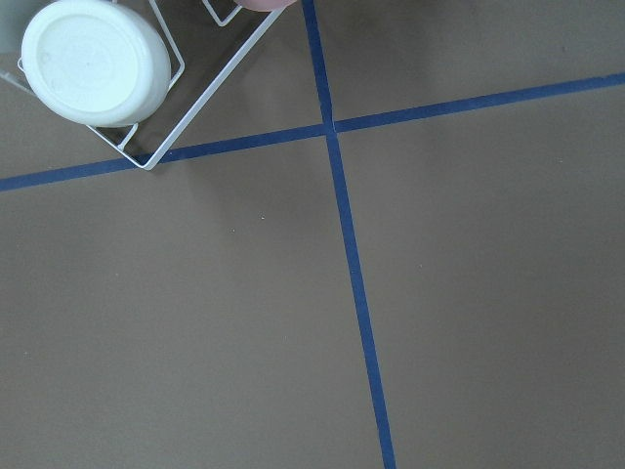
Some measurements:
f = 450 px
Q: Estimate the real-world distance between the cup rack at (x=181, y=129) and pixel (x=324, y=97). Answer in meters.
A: Looks like 0.121 m.
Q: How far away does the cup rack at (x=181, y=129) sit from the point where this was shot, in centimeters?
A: The camera is 37.0 cm from the cup rack at (x=181, y=129).
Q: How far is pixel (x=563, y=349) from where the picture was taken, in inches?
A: 15.1 in, roughly.
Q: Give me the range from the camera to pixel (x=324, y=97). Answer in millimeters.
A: Pixel (x=324, y=97) sits about 376 mm away.
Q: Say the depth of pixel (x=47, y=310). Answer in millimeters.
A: 371 mm, roughly.
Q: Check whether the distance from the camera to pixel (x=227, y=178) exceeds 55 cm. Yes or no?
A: No.
